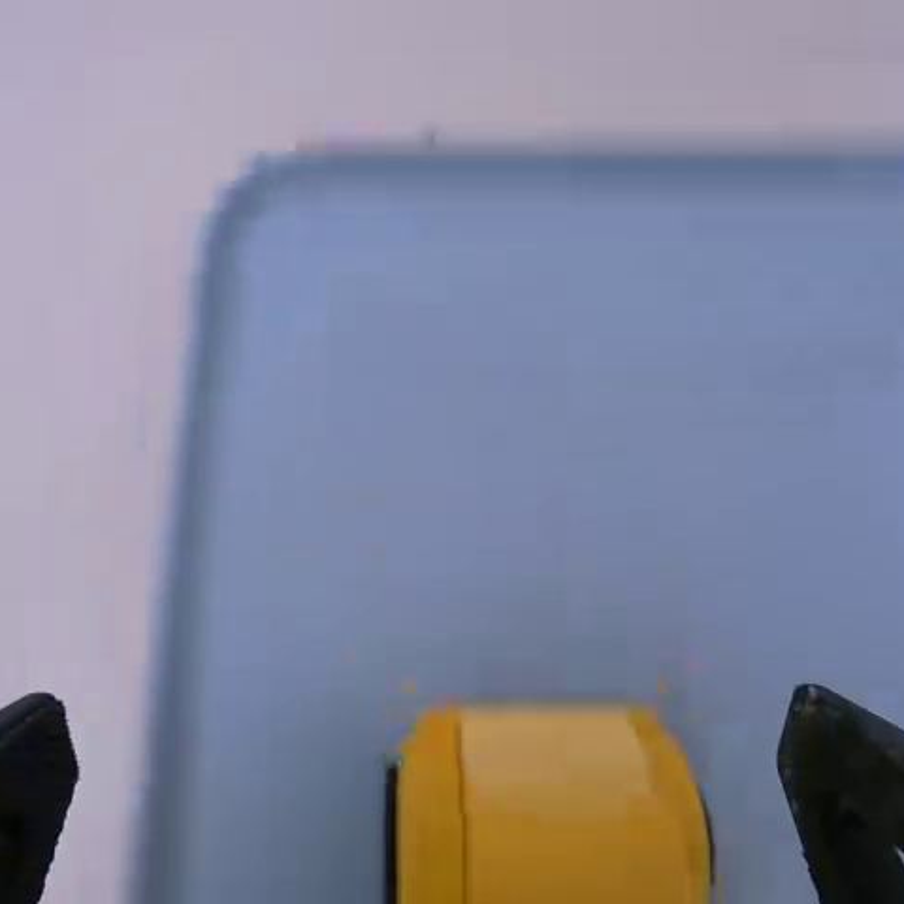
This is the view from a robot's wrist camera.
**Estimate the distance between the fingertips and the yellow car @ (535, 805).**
3.5 cm

